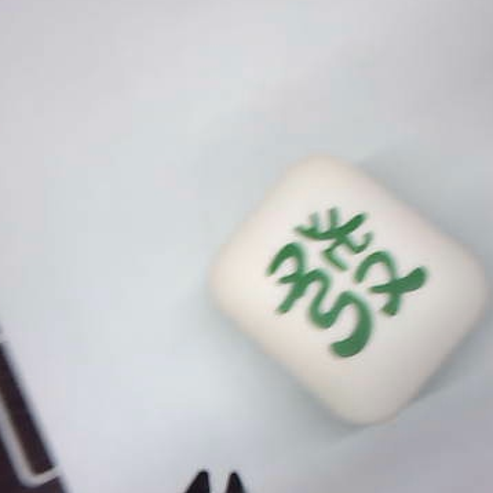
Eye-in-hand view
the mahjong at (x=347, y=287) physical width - 10 centimetres.
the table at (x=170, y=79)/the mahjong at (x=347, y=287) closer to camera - The mahjong.
